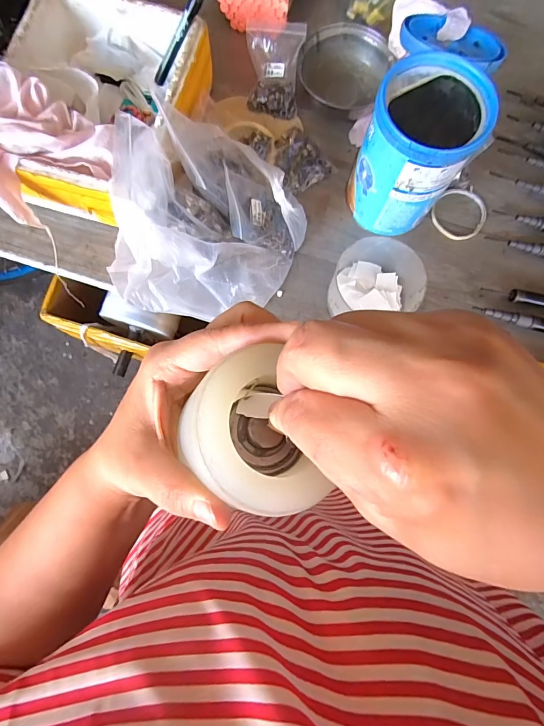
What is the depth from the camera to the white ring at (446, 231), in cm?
57.2
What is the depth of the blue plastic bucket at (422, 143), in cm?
49.3
